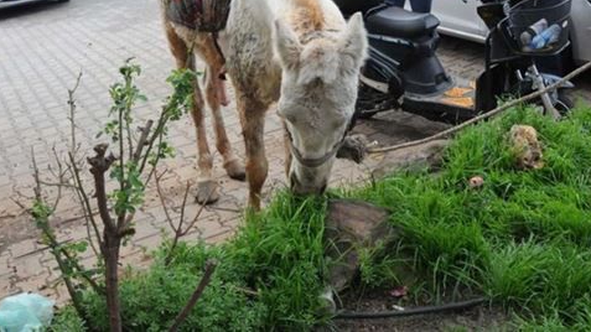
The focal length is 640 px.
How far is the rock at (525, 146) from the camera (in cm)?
402.0
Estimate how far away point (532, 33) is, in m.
4.414
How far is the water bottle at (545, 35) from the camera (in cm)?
439.5
